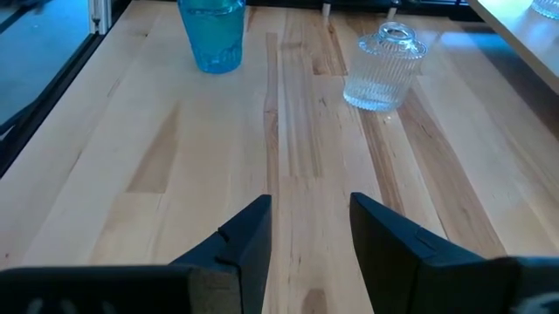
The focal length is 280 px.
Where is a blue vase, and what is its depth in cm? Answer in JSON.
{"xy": [212, 17], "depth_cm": 28.5}
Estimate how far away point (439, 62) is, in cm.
38.5
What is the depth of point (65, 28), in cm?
37.8
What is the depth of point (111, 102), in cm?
29.4
